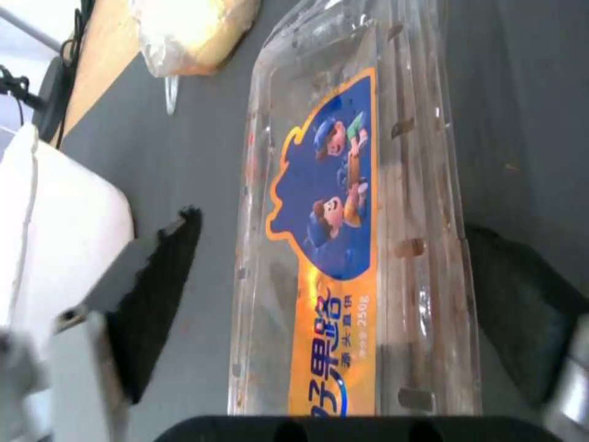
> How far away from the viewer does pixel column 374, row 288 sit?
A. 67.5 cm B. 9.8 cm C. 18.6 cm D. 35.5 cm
B. 9.8 cm
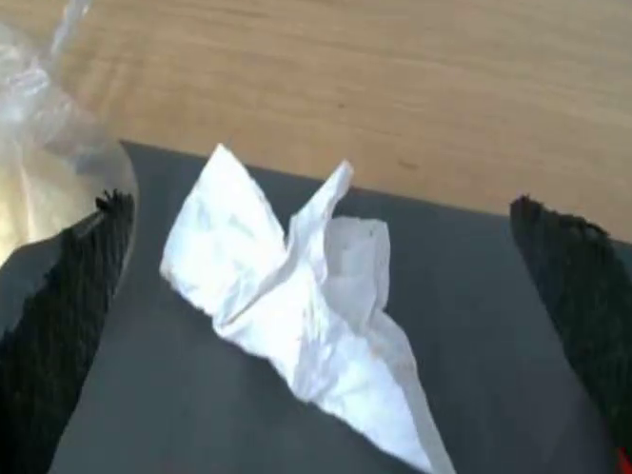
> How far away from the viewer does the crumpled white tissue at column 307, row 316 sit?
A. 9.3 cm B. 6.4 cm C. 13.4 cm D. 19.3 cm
D. 19.3 cm
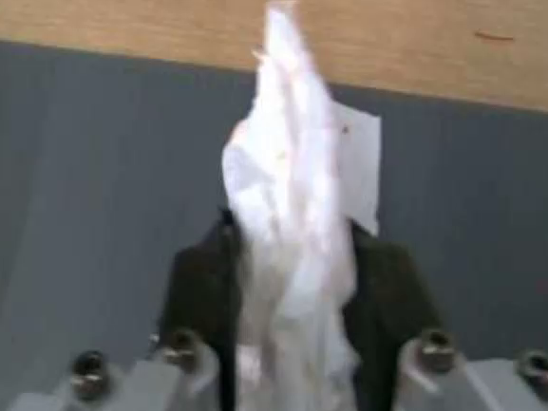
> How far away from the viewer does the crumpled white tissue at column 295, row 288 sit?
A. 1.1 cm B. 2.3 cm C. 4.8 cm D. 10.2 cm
D. 10.2 cm
